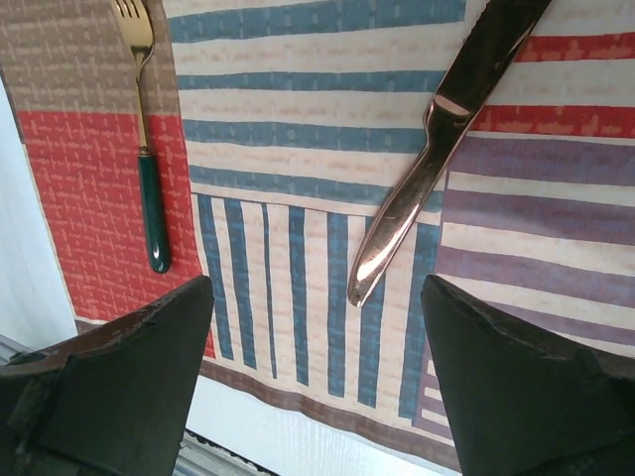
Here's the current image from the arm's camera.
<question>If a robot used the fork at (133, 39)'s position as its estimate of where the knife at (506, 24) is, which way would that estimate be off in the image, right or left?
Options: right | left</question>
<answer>left</answer>
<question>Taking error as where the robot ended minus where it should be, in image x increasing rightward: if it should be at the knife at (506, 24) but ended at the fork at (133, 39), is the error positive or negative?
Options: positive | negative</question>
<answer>negative</answer>
